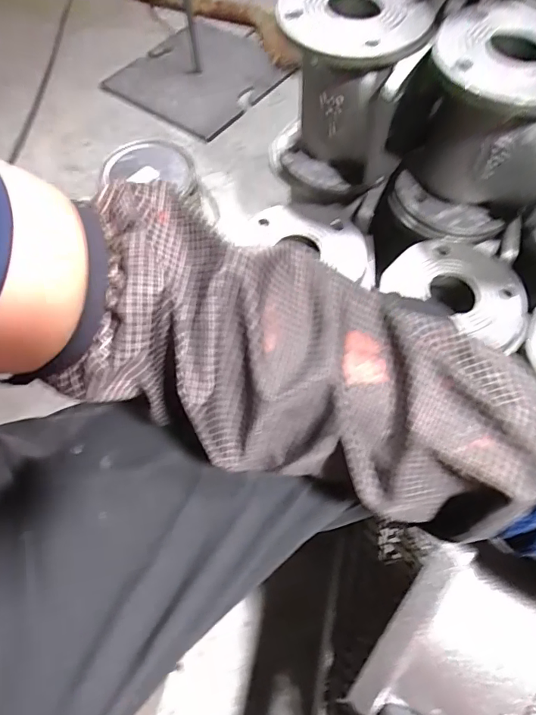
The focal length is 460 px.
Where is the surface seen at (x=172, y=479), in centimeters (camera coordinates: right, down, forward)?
(-5.8, 7.4, 28.0)

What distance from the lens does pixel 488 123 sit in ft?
1.65

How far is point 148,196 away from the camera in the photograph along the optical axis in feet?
0.72

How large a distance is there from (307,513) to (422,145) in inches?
21.15

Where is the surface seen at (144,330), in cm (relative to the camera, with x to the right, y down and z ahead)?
(-4.7, -1.0, 17.9)

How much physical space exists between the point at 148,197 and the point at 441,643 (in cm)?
29.1

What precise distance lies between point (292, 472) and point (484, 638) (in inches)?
6.83

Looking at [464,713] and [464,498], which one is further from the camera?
[464,713]

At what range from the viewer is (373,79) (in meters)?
0.52

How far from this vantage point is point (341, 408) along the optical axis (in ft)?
0.66

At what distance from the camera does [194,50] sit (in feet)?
3.54

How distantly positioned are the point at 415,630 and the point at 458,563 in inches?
1.93

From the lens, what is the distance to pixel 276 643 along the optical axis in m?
0.59

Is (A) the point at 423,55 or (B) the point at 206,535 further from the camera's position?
(A) the point at 423,55

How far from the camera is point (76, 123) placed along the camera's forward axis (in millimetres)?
1188

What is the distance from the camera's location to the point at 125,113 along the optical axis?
3.479 ft

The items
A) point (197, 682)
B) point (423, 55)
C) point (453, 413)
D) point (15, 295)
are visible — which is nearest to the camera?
point (15, 295)

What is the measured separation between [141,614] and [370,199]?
0.61m

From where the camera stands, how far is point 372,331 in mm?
221

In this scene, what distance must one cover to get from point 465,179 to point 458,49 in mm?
142

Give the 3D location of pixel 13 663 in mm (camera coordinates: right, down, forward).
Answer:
(-136, 163, 249)

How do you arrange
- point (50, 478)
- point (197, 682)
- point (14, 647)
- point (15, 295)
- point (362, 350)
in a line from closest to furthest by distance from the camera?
1. point (15, 295)
2. point (362, 350)
3. point (14, 647)
4. point (50, 478)
5. point (197, 682)

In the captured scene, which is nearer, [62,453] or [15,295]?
[15,295]
